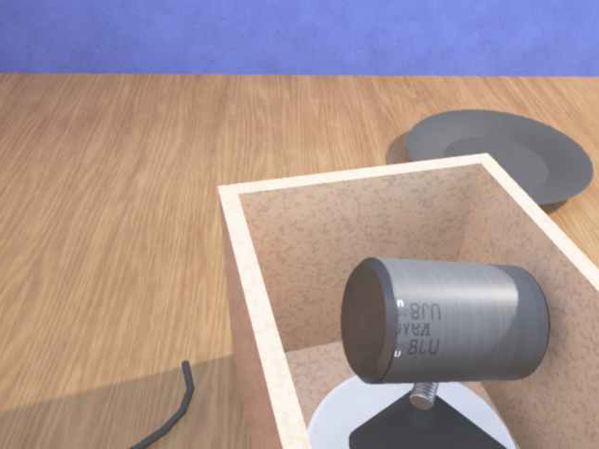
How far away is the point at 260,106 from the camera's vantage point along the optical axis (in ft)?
2.807

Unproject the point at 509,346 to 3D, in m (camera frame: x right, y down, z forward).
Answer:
(0.122, 0.071, 0.331)

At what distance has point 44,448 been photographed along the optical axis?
42.6 centimetres

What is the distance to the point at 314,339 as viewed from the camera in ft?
1.606

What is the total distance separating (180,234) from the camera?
61.9 centimetres

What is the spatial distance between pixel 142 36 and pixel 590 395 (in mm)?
797

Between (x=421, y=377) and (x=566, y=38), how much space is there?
2.621 feet

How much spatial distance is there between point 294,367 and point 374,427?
0.407 feet

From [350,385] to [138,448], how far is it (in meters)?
0.157

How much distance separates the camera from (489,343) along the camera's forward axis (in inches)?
12.85

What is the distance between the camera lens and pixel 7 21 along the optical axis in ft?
2.887

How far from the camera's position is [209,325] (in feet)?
1.699

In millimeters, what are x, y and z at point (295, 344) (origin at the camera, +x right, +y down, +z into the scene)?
(-3, 101, 488)

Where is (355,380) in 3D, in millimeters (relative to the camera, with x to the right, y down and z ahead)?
(42, 118, 439)

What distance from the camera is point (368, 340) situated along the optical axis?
1.086ft

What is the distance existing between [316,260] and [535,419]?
0.189m

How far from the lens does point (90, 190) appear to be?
0.680 metres

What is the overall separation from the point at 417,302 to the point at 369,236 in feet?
0.407
